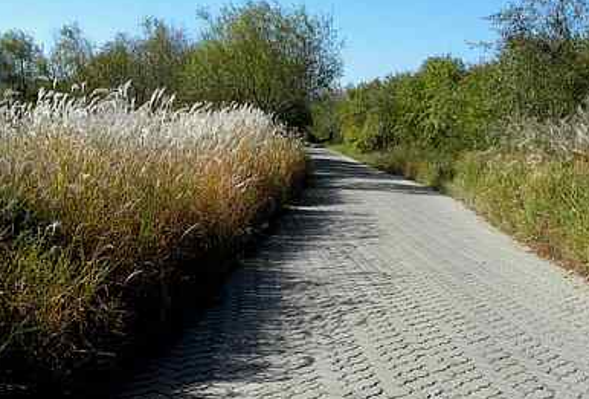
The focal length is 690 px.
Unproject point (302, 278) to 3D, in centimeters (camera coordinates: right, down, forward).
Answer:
(10, 101, 879)

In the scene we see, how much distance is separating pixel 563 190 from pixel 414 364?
22.6 feet

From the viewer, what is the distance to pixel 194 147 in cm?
1003

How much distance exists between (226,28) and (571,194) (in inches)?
944

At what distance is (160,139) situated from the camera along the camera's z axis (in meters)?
8.21

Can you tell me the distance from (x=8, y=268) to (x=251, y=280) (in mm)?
4650

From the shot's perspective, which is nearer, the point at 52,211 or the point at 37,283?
the point at 37,283

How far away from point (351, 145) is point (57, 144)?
44.7 meters

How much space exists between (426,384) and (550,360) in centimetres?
140

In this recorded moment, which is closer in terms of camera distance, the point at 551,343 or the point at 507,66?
the point at 551,343

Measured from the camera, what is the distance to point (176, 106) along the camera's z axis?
2984 centimetres

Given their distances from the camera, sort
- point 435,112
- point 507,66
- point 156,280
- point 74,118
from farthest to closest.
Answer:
1. point 435,112
2. point 507,66
3. point 74,118
4. point 156,280

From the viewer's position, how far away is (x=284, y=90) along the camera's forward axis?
31243 millimetres

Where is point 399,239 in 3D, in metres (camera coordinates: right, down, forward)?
(1.86, 0.71, 12.51)

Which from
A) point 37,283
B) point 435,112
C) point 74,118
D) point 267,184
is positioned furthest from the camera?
point 435,112

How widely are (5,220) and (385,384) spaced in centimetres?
299

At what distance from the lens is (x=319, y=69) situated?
106 ft

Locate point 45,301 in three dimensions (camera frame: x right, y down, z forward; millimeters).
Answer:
(-1498, 614, 4022)

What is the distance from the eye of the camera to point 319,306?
7350 mm

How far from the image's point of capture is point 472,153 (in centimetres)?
2140

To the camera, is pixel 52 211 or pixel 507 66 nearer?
pixel 52 211

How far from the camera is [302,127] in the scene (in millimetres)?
36043

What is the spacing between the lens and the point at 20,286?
3.98m
